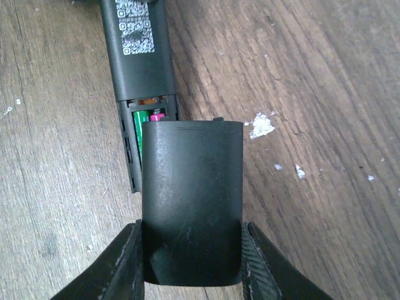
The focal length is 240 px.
### Distance of the point at (241, 264) from the lens?
[A] 2.4 inches
[B] 1.2 inches
[A]

### Distance of the black battery cover at (190, 200) from the lens?
[A] 3.4 inches
[B] 2.3 inches
[A]

### Distance of the point at (218, 213) from the lens?
[A] 2.1 inches
[B] 3.4 inches
[C] 5.6 inches
[D] 9.0 inches
[B]

